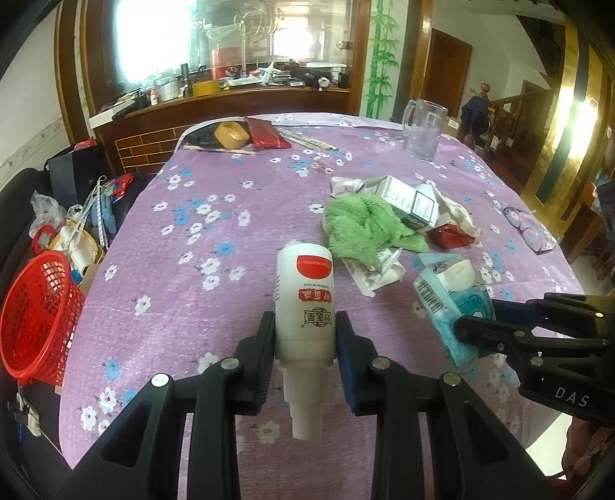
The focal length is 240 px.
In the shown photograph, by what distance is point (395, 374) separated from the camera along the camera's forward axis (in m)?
0.072

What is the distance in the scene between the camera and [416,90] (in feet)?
2.335

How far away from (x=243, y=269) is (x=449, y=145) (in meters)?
0.717

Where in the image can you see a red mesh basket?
(37,319)

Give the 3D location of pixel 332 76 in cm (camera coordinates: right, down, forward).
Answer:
(10.5, -71.3, 72.8)

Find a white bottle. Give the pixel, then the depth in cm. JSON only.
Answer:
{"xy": [306, 304], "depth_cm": 10.6}

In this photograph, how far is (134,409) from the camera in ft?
0.156

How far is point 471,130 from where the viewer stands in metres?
2.093

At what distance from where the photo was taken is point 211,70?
0.683 meters

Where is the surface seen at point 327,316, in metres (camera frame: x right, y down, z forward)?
(0.010, 0.027, 0.108)

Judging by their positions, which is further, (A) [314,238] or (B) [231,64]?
(B) [231,64]

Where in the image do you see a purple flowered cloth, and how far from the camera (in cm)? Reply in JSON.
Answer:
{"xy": [215, 239], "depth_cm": 28.6}

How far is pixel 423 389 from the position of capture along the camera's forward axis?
0.067 metres

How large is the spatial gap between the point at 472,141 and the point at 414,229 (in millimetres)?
3255

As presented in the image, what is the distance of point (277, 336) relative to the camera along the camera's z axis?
0.105 metres

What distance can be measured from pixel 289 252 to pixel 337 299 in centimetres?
13.3

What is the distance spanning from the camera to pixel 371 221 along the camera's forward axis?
0.232 m

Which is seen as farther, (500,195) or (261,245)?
(500,195)

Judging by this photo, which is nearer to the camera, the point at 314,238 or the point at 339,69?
the point at 314,238

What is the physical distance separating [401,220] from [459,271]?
0.135m
